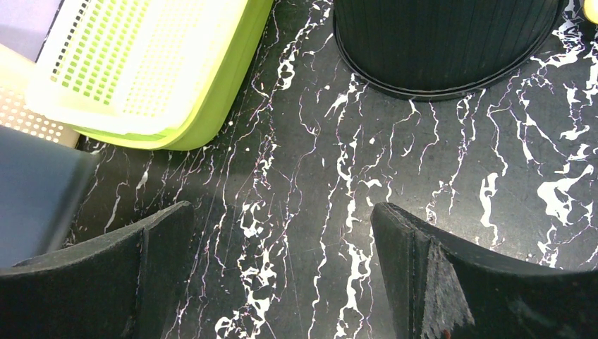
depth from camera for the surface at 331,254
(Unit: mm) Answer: 323 mm.
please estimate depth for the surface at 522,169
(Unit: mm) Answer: 285 mm.
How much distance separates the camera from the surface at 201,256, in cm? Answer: 37.4 cm.
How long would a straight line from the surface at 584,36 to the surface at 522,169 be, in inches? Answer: 5.7 in.
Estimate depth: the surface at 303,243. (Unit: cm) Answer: 33.7 cm.
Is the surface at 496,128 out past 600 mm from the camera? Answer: No.
